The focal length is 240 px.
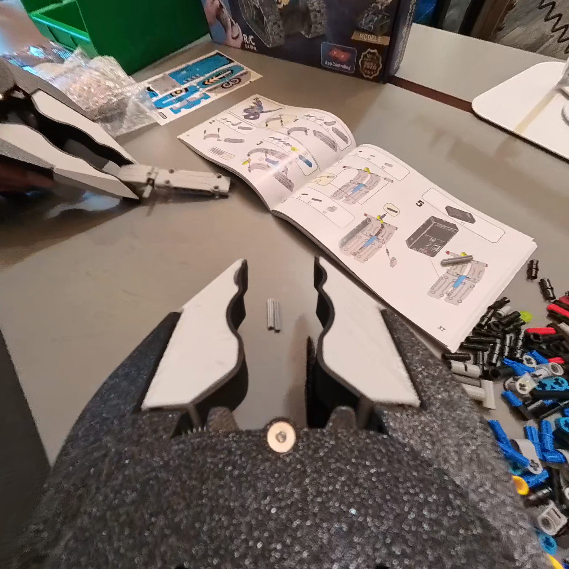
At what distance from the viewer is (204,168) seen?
0.885ft

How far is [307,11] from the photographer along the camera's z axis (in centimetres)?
30.3

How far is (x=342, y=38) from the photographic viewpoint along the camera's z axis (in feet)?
1.001

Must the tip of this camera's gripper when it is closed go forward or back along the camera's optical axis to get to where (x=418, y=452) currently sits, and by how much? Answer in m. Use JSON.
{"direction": "back", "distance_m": 0.100}

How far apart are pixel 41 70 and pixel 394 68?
19.32 inches

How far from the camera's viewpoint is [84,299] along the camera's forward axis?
203 millimetres

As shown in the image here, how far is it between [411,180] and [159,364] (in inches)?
9.87

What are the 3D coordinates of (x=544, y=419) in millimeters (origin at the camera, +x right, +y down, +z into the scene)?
(151, 78, 139)

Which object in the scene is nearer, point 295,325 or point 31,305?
point 295,325

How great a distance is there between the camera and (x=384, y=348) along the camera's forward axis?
0.253 ft

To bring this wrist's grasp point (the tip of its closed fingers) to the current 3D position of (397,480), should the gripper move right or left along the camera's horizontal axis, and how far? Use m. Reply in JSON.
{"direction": "right", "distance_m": 0.022}

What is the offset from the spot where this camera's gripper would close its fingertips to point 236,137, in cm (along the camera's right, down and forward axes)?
(-5.4, -15.5, 12.3)

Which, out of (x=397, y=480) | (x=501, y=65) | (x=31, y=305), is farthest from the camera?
(x=501, y=65)

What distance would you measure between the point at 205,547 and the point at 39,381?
0.215m

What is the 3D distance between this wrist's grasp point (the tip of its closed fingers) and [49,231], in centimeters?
25.5

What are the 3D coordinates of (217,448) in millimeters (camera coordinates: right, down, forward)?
(-14, 34, 50)

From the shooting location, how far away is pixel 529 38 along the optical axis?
1.657m

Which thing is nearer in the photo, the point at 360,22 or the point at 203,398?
the point at 203,398

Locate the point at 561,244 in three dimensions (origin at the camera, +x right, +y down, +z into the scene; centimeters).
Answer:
(22.5, -3.2, 19.4)

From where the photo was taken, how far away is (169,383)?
67 millimetres

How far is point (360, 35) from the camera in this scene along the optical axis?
0.960 feet

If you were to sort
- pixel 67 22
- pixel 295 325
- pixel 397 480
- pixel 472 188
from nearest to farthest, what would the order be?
pixel 397 480
pixel 295 325
pixel 472 188
pixel 67 22

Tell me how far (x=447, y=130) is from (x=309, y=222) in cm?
21.1

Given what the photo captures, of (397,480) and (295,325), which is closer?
(397,480)

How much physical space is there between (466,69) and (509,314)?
0.357 meters

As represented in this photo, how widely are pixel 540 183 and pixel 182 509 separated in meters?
0.343

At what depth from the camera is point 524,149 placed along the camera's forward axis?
24.5 centimetres
